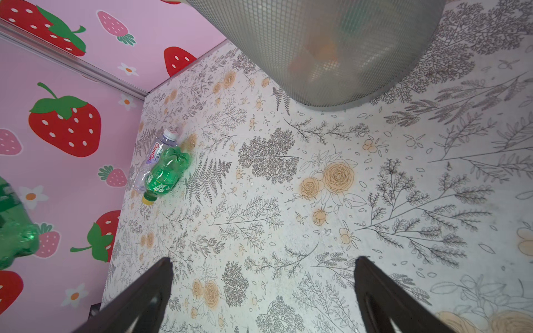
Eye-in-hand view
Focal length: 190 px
Would the NumPy slice img[:, img.shape[1] // 2:] include the green bottle at <163, 177>? -> no
If I poke the white cap at <167, 133> on its left side, will it slide toward the centre of the photo? -> yes
